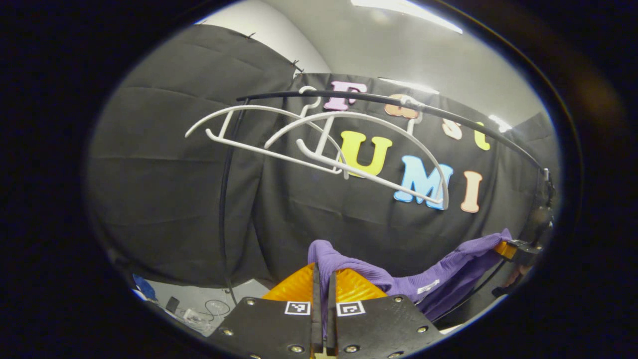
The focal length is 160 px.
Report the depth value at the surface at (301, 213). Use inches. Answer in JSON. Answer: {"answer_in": 40.8}
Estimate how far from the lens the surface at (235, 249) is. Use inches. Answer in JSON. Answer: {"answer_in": 40.7}
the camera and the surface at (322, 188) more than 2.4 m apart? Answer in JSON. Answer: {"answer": false}
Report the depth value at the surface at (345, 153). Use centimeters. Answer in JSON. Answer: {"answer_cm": 101.9}
